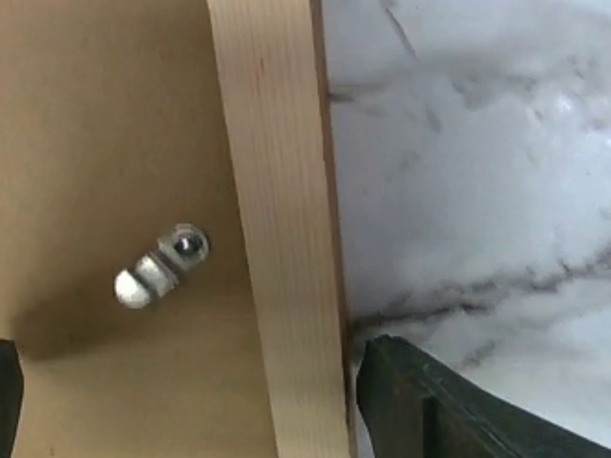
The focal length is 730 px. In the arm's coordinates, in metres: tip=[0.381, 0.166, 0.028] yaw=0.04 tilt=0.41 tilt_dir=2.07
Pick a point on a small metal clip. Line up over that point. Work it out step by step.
Small metal clip: pixel (139, 285)
Going straight down, the gripper lands at: (196, 343)
Gap right in the image ≈ -0.010 m
Gap up in the image ≈ 0.013 m
Image right, in the arm's axes = (cos(yaw), sin(yaw)) = (cos(0.04), sin(0.04)) = (0.999, 0.040)
Image up, in the arm's axes = (-sin(yaw), cos(yaw)) = (-0.040, 0.999)
Move = gap right × image right + gap up × image up = -0.010 × (0.999, 0.040) + 0.013 × (-0.040, 0.999) = (-0.011, 0.013) m
Goal = tip + move = (0.381, 0.166) + (-0.011, 0.013) = (0.370, 0.179) m
Distance to move = √((-0.011)² + 0.013²) = 0.017 m
Lined up before the move (within 0.02 m)? 0.017 < 0.02, so yes
